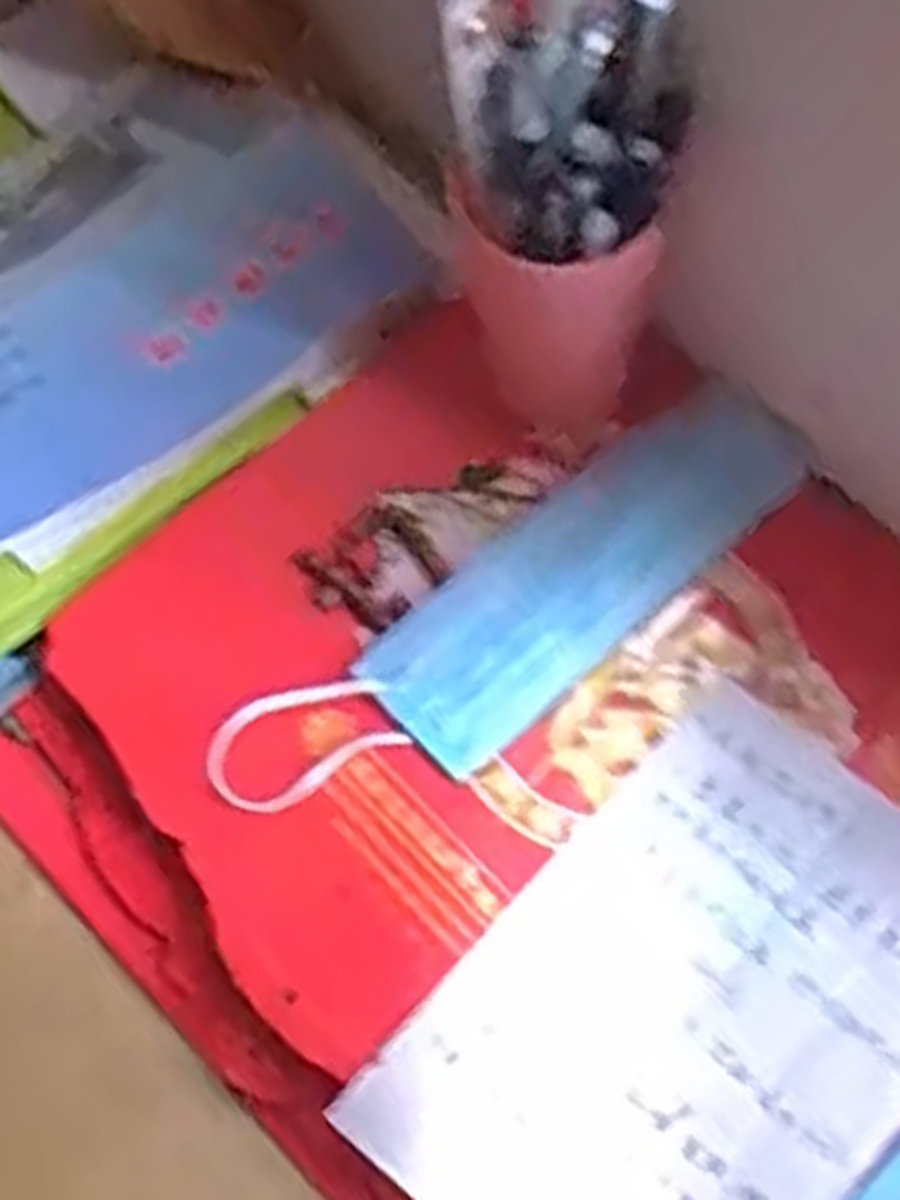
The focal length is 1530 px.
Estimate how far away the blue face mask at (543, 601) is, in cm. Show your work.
Endpoints: (240, 811), (790, 427)
Actual size: about 24.0 cm
Size in the image = sqrt((790 - 240)^2 + (811 - 427)^2) = 671 px
Distance = focal length * actual size / size in the image = 1530 * 24.0 / 671 = 54.7 cm
